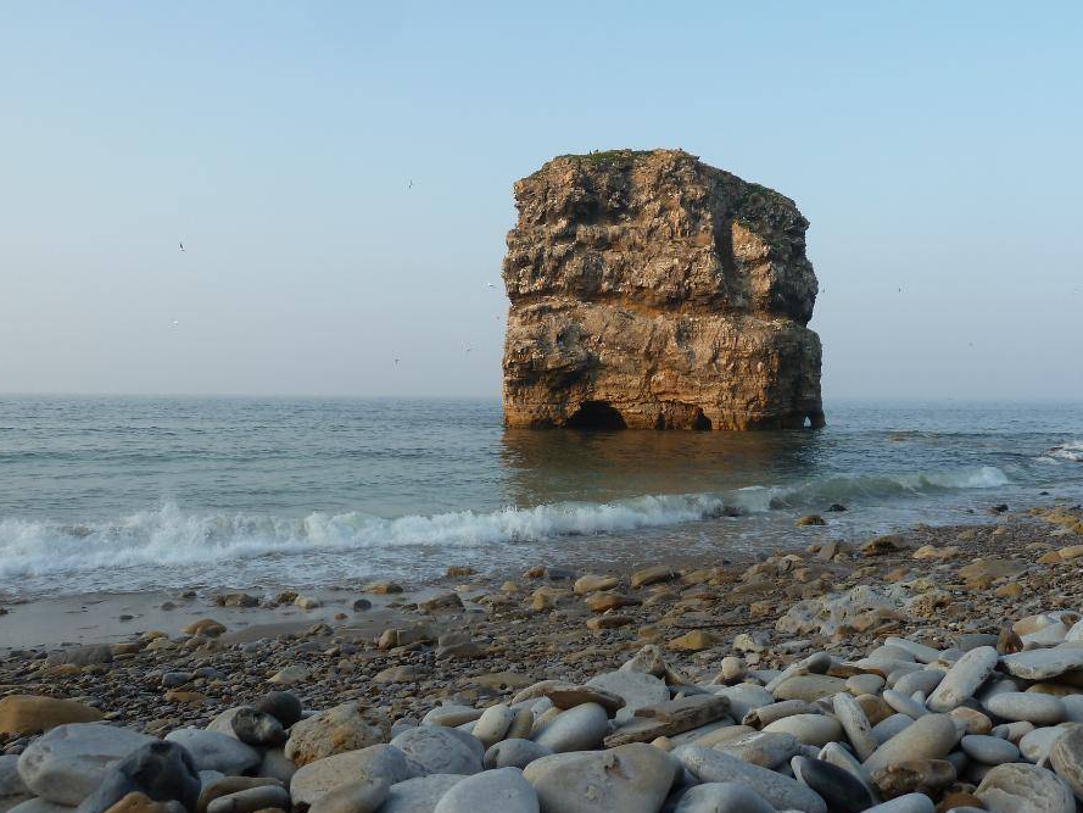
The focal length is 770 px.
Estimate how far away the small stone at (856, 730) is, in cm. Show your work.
Edge pixels: (838, 692), (871, 755)
Real size ≈ 30.2 cm
Apparent size = √((871 - 838)² + (755 - 692)²) = 71 px
Distance = focal length × real size / apparent size = 770 × 30.2 / 71 = 327.5 cm
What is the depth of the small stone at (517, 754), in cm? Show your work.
Edge pixels: (486, 752), (551, 754)
Real size ≈ 26.3 cm
Apparent size = √((551 - 486)² + (754 - 752)²) = 65 px
Distance = focal length × real size / apparent size = 770 × 26.3 / 65 = 311.6 cm
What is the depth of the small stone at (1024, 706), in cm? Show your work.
Edge pixels: (983, 703), (1065, 712)
Real size ≈ 36.5 cm
Apparent size = √((1065 - 983)² + (712 - 703)²) = 82 px
Distance = focal length × real size / apparent size = 770 × 36.5 / 82 = 342.7 cm
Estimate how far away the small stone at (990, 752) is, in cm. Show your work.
Edge pixels: (961, 749), (1019, 752)
Real size ≈ 23.2 cm
Apparent size = √((1019 - 961)² + (752 - 749)²) = 58 px
Distance = focal length × real size / apparent size = 770 × 23.2 / 58 = 308.0 cm
